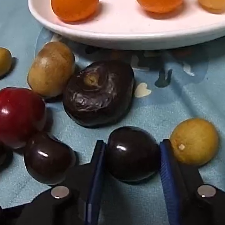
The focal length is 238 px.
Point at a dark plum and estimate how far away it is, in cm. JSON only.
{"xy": [132, 154], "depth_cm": 10.8}
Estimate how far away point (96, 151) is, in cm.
10.7
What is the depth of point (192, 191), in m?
0.078
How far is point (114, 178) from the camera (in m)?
0.121
